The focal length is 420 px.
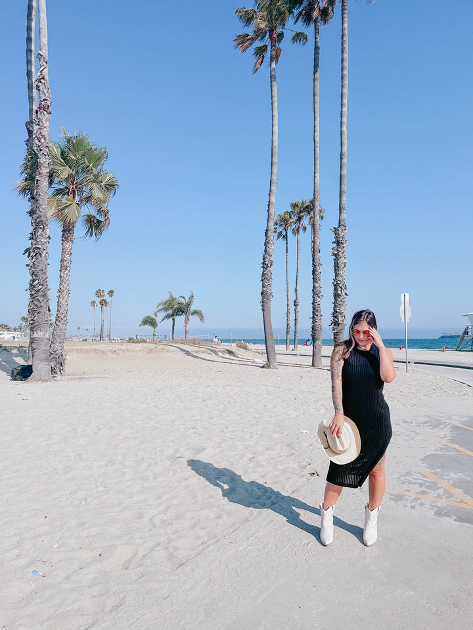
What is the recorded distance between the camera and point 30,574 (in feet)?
10.2

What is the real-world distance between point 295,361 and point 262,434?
1949cm

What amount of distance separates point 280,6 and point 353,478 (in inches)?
890

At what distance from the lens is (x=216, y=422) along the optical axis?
7.97m

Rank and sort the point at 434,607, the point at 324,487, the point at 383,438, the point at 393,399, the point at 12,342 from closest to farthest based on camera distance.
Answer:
1. the point at 434,607
2. the point at 383,438
3. the point at 324,487
4. the point at 393,399
5. the point at 12,342

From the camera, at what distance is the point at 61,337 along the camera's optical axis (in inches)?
615

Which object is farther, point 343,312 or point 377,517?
point 343,312

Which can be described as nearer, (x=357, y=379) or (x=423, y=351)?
(x=357, y=379)

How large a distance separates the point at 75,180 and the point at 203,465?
1463 centimetres

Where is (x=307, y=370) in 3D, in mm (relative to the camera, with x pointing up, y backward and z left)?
(-2595, -19422, -3331)

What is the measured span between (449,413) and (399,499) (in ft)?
19.3

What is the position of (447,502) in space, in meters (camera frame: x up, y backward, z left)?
(-1.92, -4.26, -2.16)

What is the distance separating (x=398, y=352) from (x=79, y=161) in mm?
30709

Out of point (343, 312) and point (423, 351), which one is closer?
point (343, 312)

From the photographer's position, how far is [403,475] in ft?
16.9

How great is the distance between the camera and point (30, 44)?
17.7 m

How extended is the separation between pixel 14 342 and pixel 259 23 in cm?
2625

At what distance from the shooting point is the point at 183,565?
3180 mm

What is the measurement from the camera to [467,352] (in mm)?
37406

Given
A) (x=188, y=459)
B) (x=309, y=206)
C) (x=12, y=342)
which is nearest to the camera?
(x=188, y=459)

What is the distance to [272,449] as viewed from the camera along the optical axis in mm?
6348

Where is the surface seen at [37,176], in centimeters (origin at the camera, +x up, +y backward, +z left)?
(456, -1365, 653)

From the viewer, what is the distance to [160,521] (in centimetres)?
397
